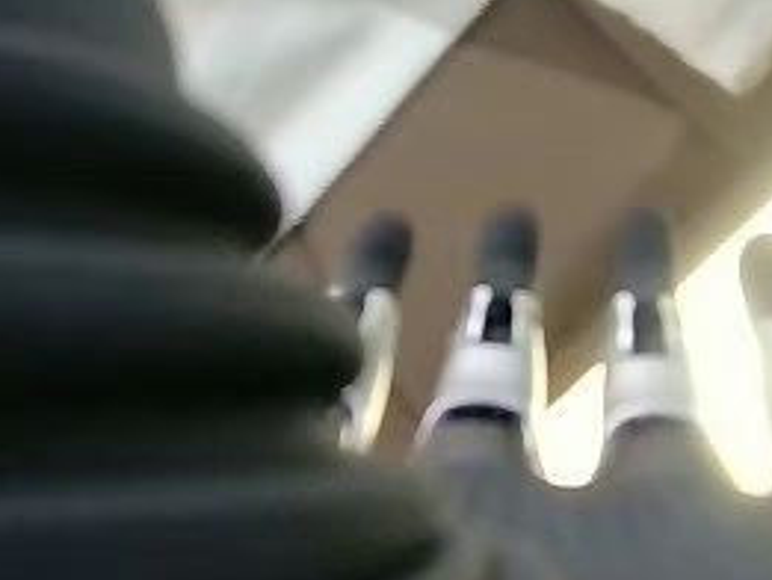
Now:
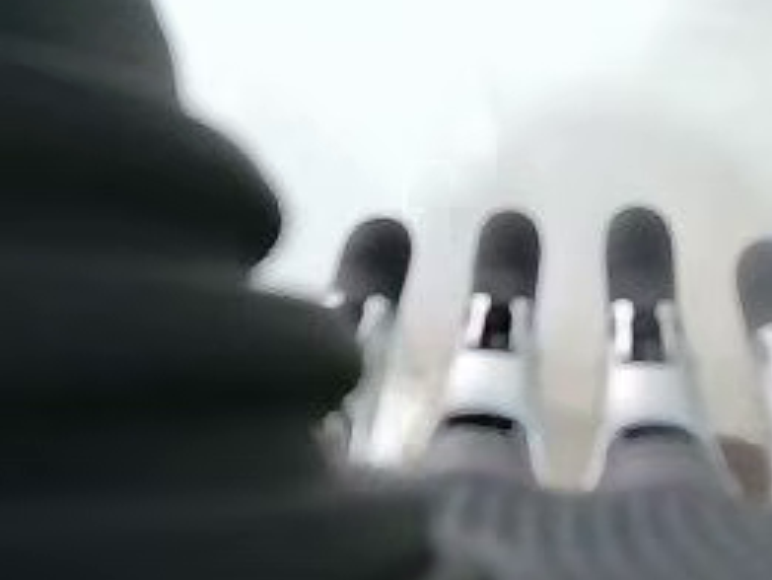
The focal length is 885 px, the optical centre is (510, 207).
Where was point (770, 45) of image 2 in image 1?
out of view
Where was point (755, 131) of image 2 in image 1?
out of view
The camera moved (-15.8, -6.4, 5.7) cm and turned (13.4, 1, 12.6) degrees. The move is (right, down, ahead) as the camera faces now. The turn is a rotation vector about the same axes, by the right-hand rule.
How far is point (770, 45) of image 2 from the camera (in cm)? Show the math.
Match in image 1: out of view, so can't triangulate
Estimated depth: about 29.5 cm
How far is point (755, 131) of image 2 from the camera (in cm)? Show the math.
Match in image 1: out of view, so can't triangulate
Estimated depth: about 28.8 cm
